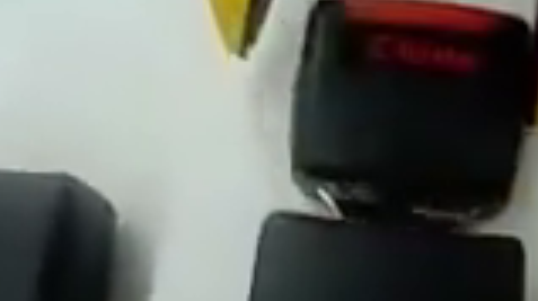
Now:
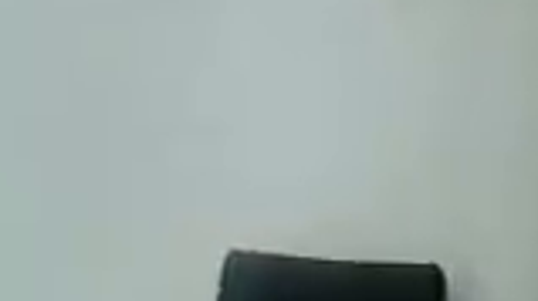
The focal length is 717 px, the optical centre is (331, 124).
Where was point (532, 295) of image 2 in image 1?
[201, 218]
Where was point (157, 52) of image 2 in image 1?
out of view
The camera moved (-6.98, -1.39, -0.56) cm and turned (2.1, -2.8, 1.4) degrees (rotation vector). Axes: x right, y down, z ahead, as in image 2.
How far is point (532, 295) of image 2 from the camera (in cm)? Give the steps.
In image 1: (201, 218)
Lens distortion: too large to triangulate
Depth ~ 16.6 cm
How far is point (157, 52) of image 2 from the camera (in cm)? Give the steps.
In image 1: out of view, so can't triangulate
Depth ~ 21.1 cm
